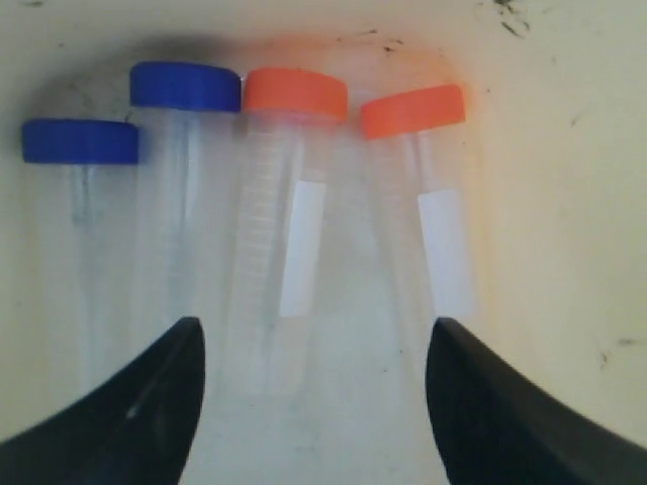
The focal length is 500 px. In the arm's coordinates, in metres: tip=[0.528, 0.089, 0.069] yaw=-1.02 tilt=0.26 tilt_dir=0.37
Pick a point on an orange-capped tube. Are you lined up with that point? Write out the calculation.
Orange-capped tube: at (295, 108)
Spot straight below the gripper: (309, 286)
Error right in the picture ≈ -0.006 m
Error up in the picture ≈ 0.063 m
Picture right, in the arm's axes = (cos(yaw), sin(yaw)) = (cos(-1.02), sin(-1.02)) = (0.523, -0.852)
Picture up, in the arm's axes = (-sin(yaw), cos(yaw)) = (0.852, 0.523)
Move = error right × picture right + error up × picture up = -0.006 × (0.523, -0.852) + 0.063 × (0.852, 0.523) = (0.051, 0.038) m
Goal = tip + move = (0.528, 0.089) + (0.051, 0.038) = (0.579, 0.127) m
Distance to move = √(0.051² + 0.038²) = 0.064 m
Lined up (within 0.02 m)? 0.064 ≥ 0.02, so no
